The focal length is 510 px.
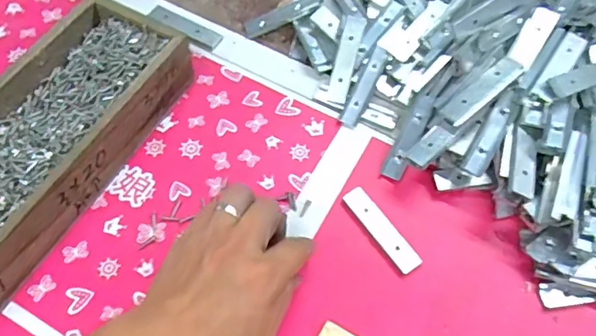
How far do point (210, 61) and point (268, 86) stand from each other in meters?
0.063

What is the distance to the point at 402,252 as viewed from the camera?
404mm

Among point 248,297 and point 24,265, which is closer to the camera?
point 248,297

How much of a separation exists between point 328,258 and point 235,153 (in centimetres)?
12.5

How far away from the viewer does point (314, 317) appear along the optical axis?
1.242 feet

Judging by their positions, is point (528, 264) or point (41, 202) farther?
point (528, 264)

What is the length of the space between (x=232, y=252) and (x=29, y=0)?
38.5 cm

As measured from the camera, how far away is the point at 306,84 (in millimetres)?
486

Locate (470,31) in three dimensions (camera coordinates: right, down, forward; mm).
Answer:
(148, -118, 441)

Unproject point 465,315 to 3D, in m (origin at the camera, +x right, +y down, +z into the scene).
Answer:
(0.127, 0.111, 0.387)

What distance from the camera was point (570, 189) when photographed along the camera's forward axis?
38.9 centimetres

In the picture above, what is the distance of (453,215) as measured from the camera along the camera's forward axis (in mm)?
426

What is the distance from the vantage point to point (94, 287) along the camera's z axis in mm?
390

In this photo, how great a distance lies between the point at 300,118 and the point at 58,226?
8.70 inches

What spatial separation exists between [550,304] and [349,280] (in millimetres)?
155

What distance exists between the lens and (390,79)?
0.466 m

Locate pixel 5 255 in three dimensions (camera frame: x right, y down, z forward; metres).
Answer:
(-0.200, 0.060, 0.350)

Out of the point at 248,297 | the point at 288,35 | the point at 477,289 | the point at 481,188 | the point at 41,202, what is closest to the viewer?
the point at 248,297

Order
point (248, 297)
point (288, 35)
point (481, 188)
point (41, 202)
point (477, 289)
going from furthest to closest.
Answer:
point (288, 35)
point (481, 188)
point (477, 289)
point (41, 202)
point (248, 297)

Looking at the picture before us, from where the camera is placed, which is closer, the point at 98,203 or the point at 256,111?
the point at 98,203

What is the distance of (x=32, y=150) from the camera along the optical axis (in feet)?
1.315

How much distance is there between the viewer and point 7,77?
1.327 ft

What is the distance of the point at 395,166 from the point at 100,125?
0.241m
